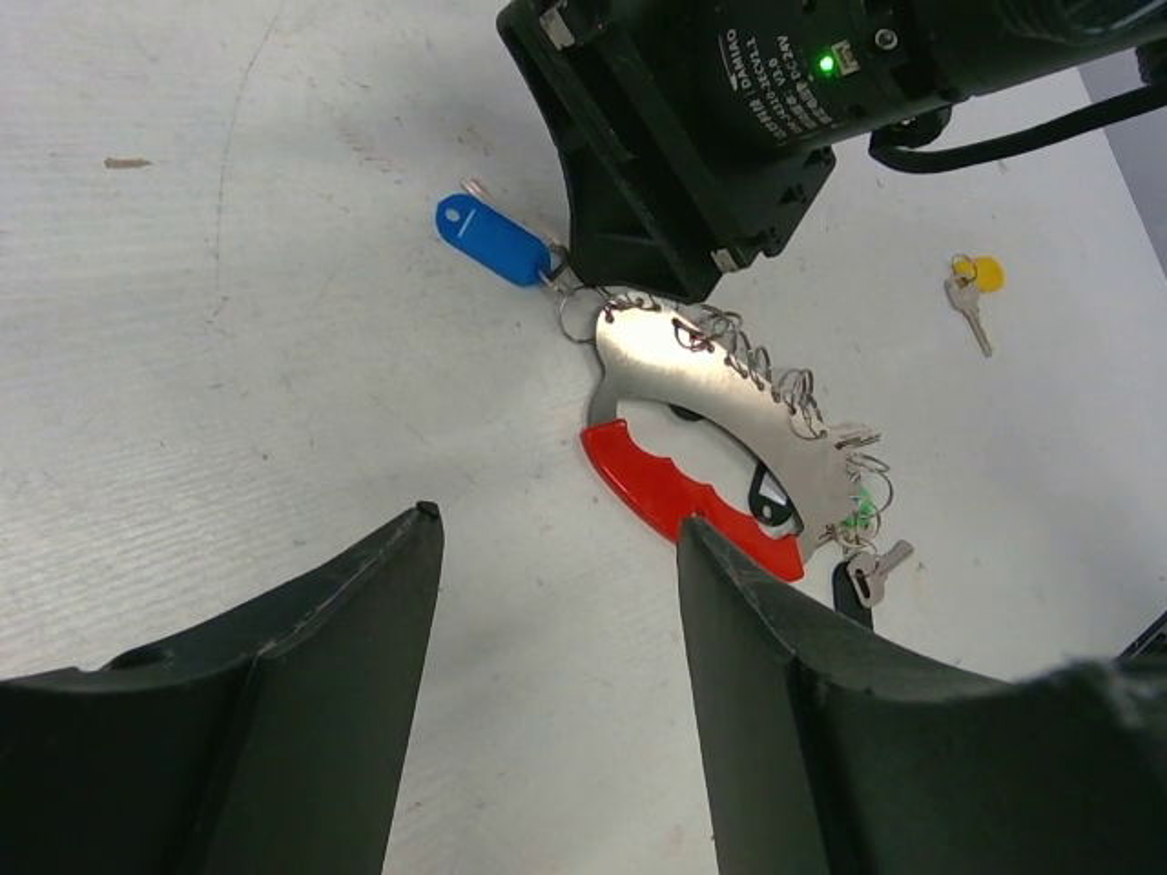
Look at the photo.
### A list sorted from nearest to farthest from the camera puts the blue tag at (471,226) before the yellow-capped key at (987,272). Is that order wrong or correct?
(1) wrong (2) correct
2

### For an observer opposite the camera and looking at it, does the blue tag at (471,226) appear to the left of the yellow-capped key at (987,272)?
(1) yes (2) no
2

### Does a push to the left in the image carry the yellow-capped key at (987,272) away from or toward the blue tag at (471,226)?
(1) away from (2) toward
2

